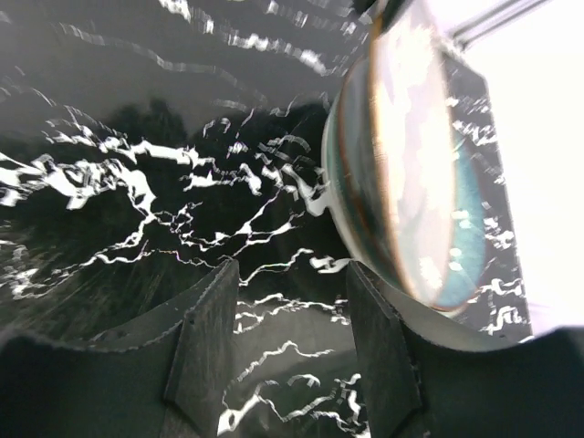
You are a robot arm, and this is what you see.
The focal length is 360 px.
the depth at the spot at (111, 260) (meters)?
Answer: 0.184 m or so.
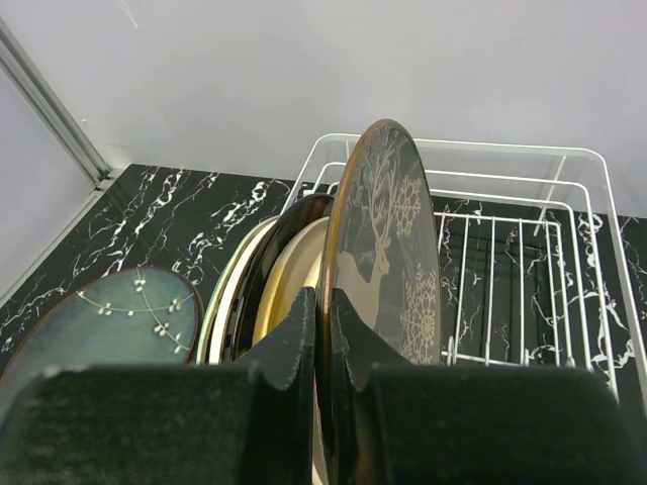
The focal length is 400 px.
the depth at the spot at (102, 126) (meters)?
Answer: 0.649 m or so.
